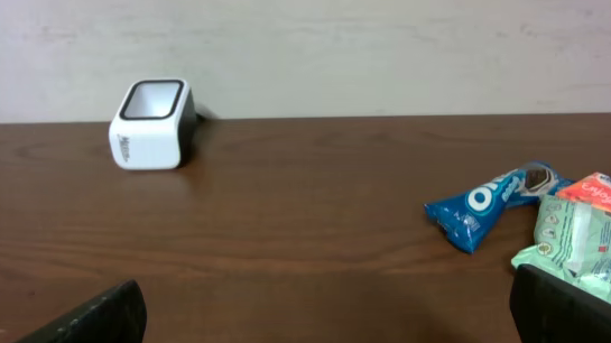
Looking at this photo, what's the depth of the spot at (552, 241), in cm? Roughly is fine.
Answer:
approximately 30cm
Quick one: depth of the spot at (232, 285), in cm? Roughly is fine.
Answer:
approximately 31cm
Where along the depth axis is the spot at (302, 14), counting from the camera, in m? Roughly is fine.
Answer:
approximately 0.52m
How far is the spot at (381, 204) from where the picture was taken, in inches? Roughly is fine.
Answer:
approximately 16in
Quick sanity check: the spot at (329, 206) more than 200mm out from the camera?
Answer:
yes
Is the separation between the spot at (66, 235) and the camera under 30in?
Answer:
yes
